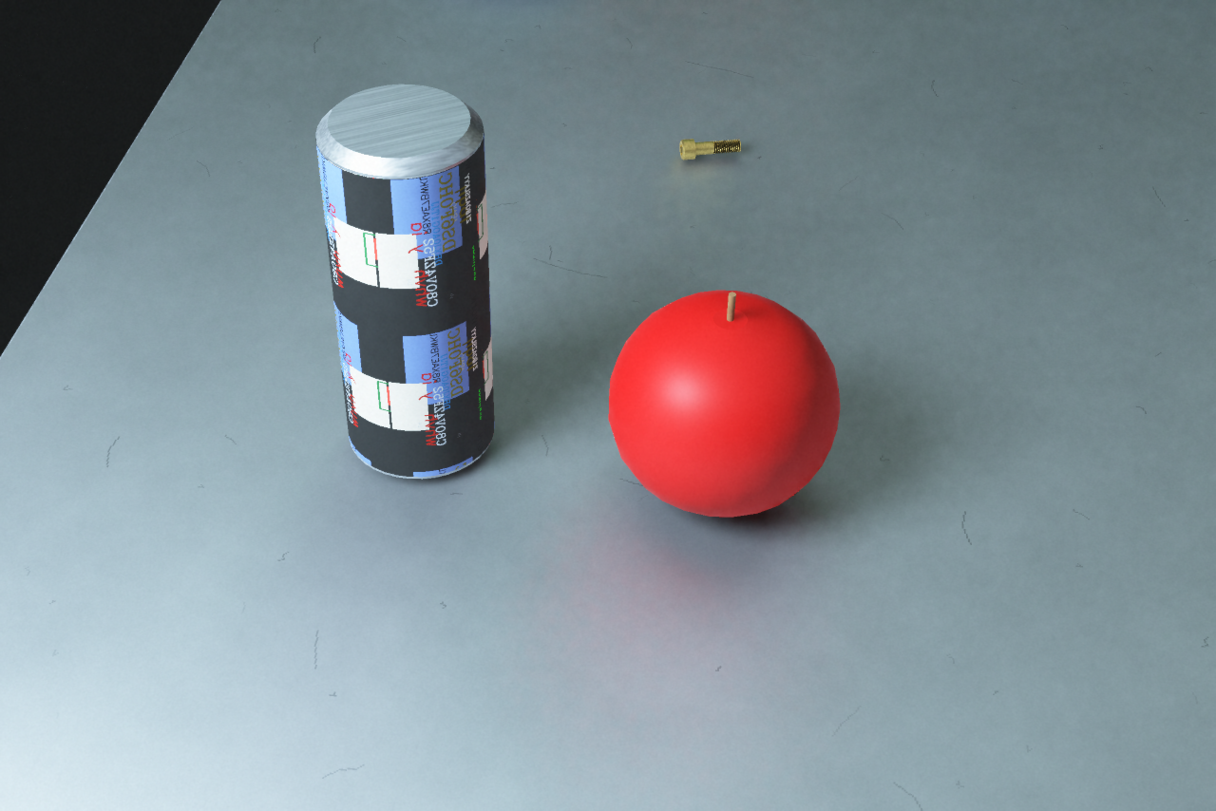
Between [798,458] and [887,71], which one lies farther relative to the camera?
[887,71]

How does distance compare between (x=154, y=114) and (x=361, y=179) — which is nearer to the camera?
(x=361, y=179)

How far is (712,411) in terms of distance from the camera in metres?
0.540

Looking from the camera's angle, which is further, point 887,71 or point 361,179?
point 887,71

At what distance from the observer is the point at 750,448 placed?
543mm

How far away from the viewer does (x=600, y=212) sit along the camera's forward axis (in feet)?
2.404

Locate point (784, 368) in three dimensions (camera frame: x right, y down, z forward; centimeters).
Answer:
(5.7, -1.2, 54.7)

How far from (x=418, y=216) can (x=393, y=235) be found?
1.0cm

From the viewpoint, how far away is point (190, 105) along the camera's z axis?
795 millimetres

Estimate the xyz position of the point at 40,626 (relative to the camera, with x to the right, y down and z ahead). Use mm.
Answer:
(-184, 72, 545)

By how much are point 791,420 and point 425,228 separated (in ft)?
0.436

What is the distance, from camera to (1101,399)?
2.106 feet

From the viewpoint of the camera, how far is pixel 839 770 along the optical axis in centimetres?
50.7

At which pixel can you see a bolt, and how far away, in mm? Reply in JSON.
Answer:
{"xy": [707, 147], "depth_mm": 763}

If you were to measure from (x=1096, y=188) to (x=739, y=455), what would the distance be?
0.297 meters

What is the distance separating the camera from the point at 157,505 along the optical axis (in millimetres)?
589

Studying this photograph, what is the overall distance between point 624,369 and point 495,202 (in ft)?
0.648

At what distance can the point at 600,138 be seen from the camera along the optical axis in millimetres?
779
